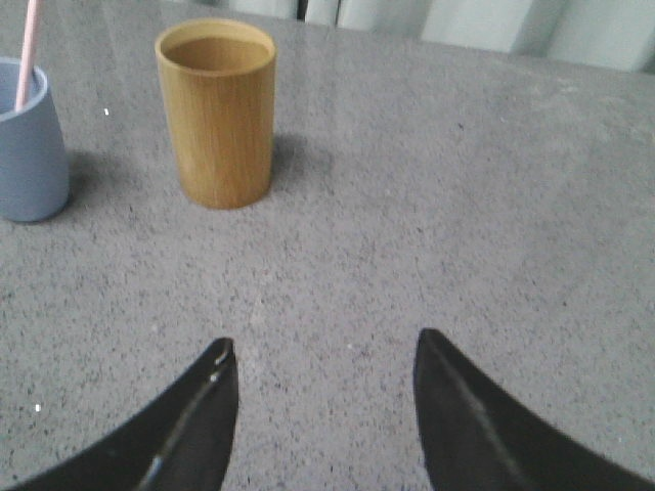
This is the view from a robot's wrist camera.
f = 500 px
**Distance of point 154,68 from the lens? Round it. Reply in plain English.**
Close to 56 cm.

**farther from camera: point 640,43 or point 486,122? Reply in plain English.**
That would be point 640,43.

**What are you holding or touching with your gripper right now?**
nothing

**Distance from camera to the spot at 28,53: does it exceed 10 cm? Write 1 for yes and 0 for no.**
1

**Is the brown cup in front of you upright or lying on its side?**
upright

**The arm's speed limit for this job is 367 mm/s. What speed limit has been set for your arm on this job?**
367 mm/s

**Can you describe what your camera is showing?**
A brown cup and a blue-grey cup with a pink stick in it stand on a speckled grey surface, with two dark gripper fingers at the bottom of the view.

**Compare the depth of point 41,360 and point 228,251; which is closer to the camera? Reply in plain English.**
It's point 41,360.

